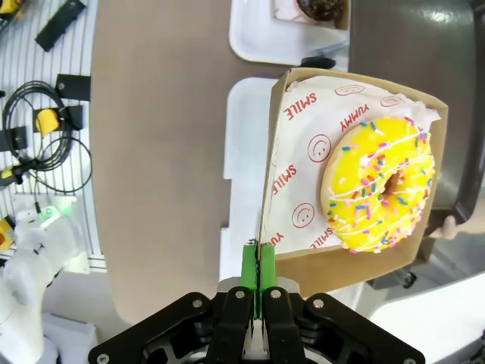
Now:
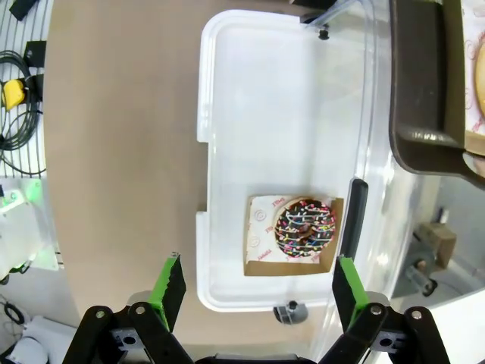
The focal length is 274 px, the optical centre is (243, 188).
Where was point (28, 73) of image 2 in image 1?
[61, 103]
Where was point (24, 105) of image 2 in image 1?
[58, 132]
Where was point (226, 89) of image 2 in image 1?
[245, 138]
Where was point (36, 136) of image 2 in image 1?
[70, 160]
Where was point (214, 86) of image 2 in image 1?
[236, 136]
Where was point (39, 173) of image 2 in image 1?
[73, 191]
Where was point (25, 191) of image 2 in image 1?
[59, 207]
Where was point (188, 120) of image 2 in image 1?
[215, 160]
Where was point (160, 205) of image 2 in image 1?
[192, 222]
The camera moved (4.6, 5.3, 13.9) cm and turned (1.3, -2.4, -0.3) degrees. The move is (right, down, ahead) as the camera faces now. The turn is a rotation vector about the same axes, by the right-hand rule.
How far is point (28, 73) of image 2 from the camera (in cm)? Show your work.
In image 1: (61, 103)
Lens distortion: too large to triangulate
Estimated depth ≈ 41.2 cm
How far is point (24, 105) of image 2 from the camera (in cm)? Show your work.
In image 1: (58, 132)
Lens distortion: too large to triangulate
Estimated depth ≈ 44.2 cm
